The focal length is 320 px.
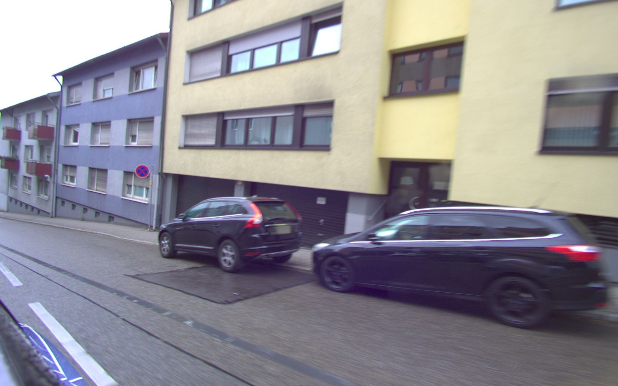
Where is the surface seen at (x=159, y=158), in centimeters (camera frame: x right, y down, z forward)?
(-683, -156, 1520)

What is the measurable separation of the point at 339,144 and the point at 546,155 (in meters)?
4.75

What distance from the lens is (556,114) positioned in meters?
6.67

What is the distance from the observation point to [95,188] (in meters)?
20.4

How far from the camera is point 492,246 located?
14.0 ft

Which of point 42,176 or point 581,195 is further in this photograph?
point 42,176

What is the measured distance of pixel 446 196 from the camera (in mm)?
8712

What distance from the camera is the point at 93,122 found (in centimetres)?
2075

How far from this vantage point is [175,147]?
14.4 m

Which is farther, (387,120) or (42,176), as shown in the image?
(42,176)

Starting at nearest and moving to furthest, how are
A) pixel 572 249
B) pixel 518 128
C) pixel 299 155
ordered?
pixel 572 249 < pixel 518 128 < pixel 299 155

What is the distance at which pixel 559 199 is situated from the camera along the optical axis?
611cm

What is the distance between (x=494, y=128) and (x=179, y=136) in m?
12.2

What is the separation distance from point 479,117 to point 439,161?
1970 mm

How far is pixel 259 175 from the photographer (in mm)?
11059

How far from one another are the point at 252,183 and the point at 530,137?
8683 mm

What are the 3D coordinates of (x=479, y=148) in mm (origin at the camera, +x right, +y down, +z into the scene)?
(3789, -914, 6953)

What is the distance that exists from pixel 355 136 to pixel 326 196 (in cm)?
212

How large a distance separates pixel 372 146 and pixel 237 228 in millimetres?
4127

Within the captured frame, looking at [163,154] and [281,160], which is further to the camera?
[163,154]

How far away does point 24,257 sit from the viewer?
8160mm

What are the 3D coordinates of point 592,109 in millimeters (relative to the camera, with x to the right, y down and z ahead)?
(5679, -1586, 6332)

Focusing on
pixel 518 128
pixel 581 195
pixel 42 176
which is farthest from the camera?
pixel 42 176
